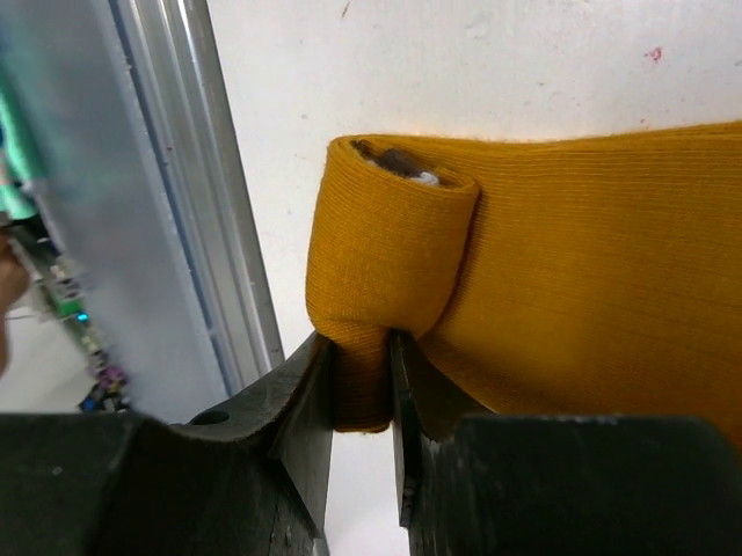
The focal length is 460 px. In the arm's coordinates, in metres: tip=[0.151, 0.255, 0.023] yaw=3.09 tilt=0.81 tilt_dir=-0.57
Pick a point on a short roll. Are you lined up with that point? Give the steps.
Short roll: pixel (388, 249)
Where the gripper would land, going straight down: (396, 311)
Gap right in the image ~ 0.016 m
Gap up in the image ~ 0.038 m
Image right, in the arm's axes = (cos(yaw), sin(yaw)) = (cos(3.09), sin(3.09)) = (-0.999, 0.052)
Image up, in the arm's axes = (-sin(yaw), cos(yaw)) = (-0.052, -0.999)
Move = gap right * image right + gap up * image up = 0.016 * (-0.999, 0.052) + 0.038 * (-0.052, -0.999) = (-0.018, -0.037) m
New position = tip + move = (0.151, 0.255) + (-0.018, -0.037) = (0.133, 0.218) m
Distance to move = sqrt((-0.018)**2 + (-0.037)**2) = 0.041 m
Lined up (within 0.02 m)? 0.041 >= 0.02, so no
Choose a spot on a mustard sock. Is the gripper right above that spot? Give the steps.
Mustard sock: pixel (580, 301)
Where the gripper would land, going straight down: (396, 311)
Gap right in the image ~ 0.058 m
Gap up in the image ~ 0.031 m
Image right, in the arm's axes = (cos(yaw), sin(yaw)) = (cos(3.09), sin(3.09)) = (-0.999, 0.052)
Image up, in the arm's axes = (-sin(yaw), cos(yaw)) = (-0.052, -0.999)
Move = gap right * image right + gap up * image up = 0.058 * (-0.999, 0.052) + 0.031 * (-0.052, -0.999) = (-0.060, -0.028) m
New position = tip + move = (0.151, 0.255) + (-0.060, -0.028) = (0.091, 0.227) m
Distance to move = sqrt((-0.060)**2 + (-0.028)**2) = 0.066 m
Lined up (within 0.02 m)? 0.066 >= 0.02, so no
